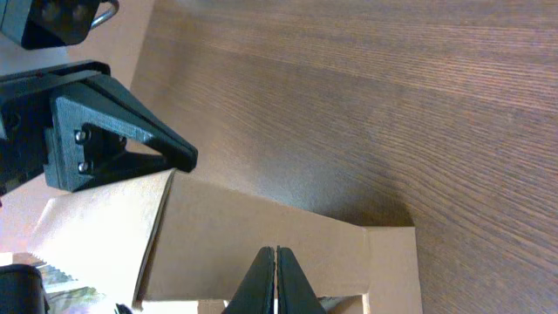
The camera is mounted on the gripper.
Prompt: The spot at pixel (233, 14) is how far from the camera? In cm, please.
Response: 49.3

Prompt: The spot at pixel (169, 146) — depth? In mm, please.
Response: 168

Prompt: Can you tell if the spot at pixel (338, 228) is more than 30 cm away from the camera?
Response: no

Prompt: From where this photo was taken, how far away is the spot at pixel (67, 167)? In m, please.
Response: 0.165

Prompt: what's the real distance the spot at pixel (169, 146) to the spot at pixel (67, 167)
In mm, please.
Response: 60

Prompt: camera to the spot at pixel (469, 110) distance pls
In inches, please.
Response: 9.2

